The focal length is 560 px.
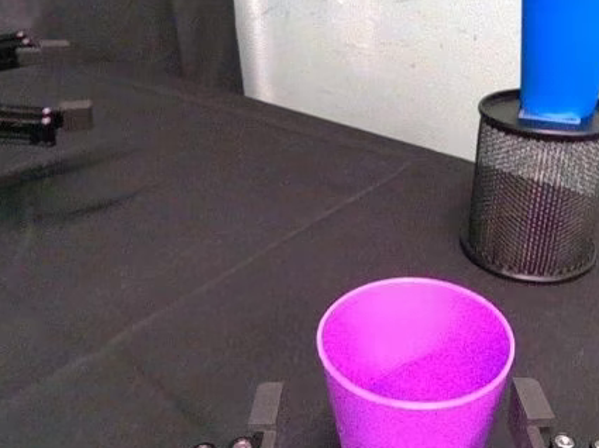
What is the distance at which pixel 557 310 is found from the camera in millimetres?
306

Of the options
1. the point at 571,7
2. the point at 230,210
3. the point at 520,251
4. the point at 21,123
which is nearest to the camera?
the point at 571,7

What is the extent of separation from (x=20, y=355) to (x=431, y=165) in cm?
34.0

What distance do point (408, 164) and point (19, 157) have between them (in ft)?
1.215

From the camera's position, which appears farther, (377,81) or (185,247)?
(377,81)

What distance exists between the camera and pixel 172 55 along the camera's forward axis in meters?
0.933

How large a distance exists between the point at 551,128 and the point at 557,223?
5.6cm

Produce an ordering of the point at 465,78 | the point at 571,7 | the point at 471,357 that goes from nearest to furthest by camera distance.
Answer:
the point at 471,357, the point at 571,7, the point at 465,78

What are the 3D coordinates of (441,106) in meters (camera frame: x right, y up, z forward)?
(0.213, 0.176, 0.812)

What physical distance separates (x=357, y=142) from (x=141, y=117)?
25.7cm

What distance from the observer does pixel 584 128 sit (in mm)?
294

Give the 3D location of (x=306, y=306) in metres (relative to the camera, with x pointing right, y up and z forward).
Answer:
(0.005, -0.048, 0.327)

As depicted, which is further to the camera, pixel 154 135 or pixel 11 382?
pixel 154 135

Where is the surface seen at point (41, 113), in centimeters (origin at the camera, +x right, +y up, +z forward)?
(-16.1, 7.0, 36.4)

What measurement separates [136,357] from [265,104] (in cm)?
42.0

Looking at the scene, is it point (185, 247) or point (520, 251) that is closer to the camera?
point (520, 251)

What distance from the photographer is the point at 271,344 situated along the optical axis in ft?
0.989

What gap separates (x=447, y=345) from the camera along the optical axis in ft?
0.679

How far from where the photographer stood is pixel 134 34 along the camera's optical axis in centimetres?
88.5

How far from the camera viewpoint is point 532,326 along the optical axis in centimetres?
29.7

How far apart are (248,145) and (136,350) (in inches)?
11.41

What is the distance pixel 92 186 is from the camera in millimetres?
491

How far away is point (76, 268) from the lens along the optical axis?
14.93 inches
